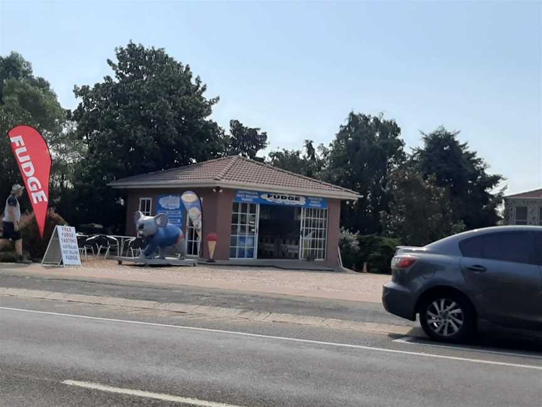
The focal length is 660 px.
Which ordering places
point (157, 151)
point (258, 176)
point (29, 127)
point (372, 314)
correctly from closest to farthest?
point (372, 314) < point (29, 127) < point (258, 176) < point (157, 151)

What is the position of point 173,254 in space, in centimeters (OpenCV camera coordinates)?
(-313, 162, 2125)

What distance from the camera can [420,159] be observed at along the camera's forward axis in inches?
1833

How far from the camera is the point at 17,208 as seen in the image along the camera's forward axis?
19.0 meters

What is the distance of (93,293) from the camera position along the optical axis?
1344cm

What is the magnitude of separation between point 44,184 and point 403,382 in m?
15.2

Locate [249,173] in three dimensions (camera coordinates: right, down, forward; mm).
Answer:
(-823, -1133, 25156)

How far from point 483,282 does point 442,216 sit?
25775 millimetres

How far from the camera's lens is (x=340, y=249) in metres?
28.3

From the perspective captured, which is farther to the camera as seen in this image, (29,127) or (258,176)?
(258,176)

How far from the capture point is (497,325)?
8969 mm

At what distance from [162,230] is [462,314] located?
40.4 ft

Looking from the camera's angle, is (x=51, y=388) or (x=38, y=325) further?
(x=38, y=325)

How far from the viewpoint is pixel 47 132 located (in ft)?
111

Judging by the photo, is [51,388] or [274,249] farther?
[274,249]

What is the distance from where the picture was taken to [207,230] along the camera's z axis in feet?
76.5

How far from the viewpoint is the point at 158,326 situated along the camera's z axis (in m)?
9.95

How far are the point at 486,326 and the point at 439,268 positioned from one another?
1.00 meters

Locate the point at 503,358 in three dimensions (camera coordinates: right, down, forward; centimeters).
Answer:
(290, 194, 827)

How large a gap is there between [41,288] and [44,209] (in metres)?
6.00

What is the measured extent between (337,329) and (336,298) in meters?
3.19

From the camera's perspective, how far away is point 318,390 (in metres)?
6.44

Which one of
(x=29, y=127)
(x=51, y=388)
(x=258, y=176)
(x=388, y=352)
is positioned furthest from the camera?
(x=258, y=176)
